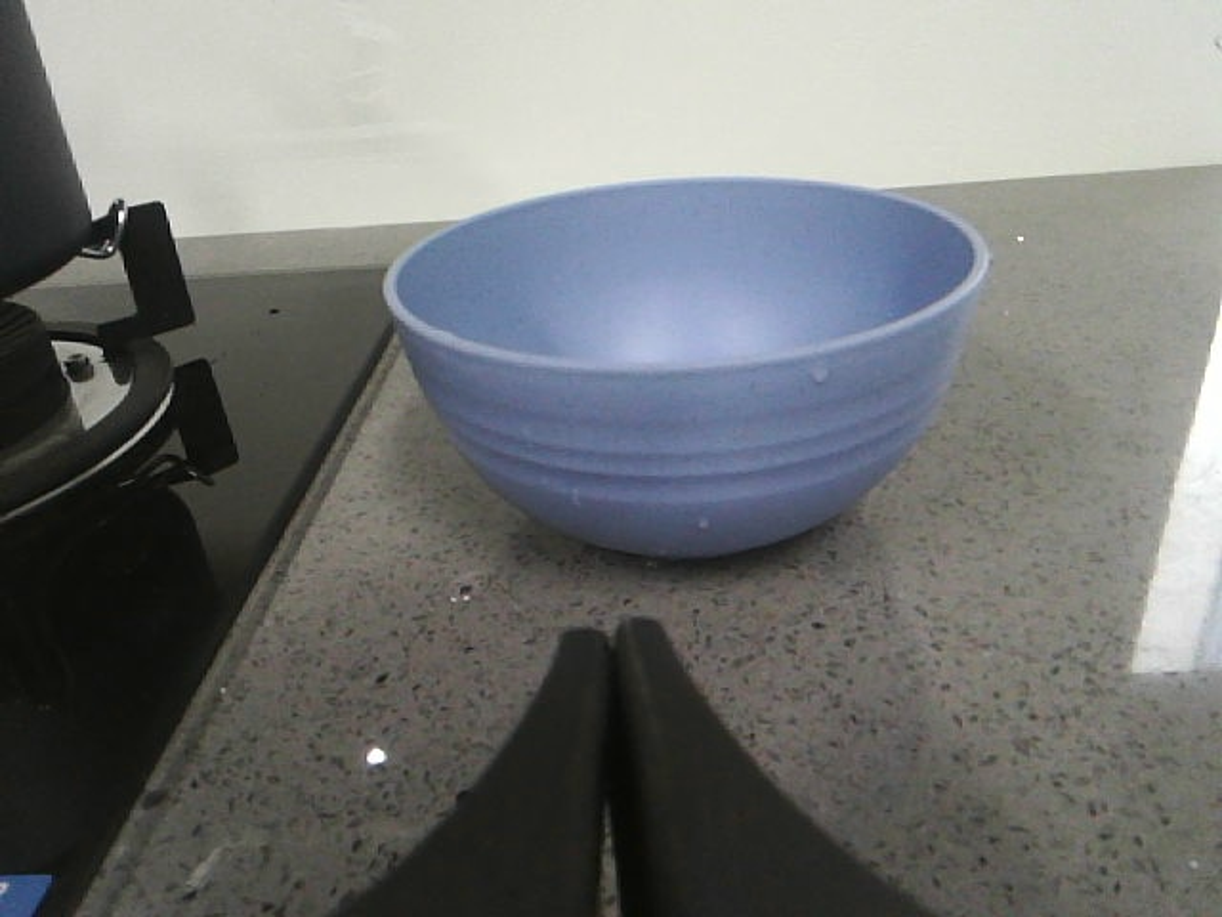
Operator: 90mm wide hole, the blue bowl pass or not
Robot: No.
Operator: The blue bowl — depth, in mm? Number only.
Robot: 190
